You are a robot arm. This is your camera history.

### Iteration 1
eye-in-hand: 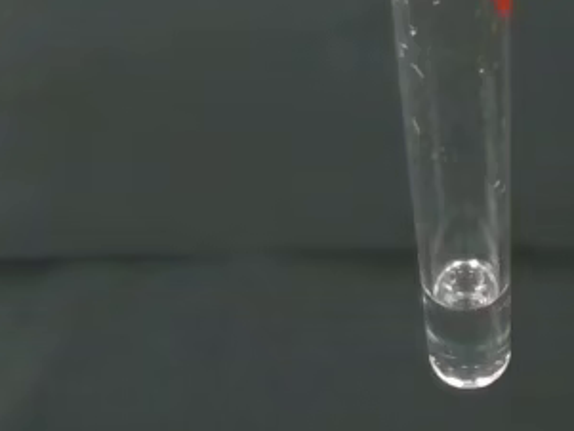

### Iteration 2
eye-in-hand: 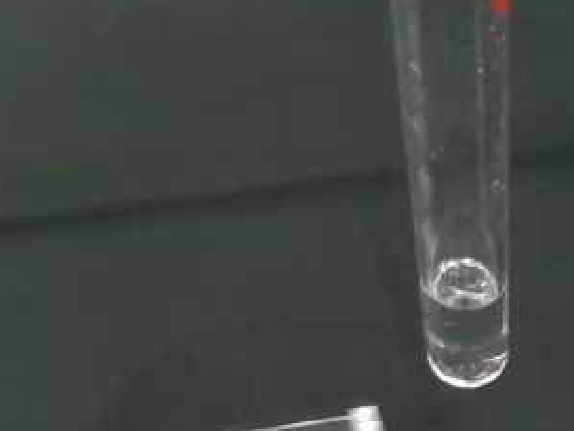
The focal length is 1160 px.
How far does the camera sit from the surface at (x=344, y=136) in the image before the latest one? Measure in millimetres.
576 millimeters.
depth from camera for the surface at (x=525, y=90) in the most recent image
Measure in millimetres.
559 millimeters.
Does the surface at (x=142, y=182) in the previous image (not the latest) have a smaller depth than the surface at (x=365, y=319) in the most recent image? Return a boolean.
False
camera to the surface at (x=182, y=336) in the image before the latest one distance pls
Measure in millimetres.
502 millimeters.
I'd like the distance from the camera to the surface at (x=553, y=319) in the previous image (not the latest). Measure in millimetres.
469 millimeters.
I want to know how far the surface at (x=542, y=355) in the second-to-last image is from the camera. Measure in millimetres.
457 millimeters.
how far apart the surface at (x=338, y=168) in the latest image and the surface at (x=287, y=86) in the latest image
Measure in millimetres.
64 millimeters.
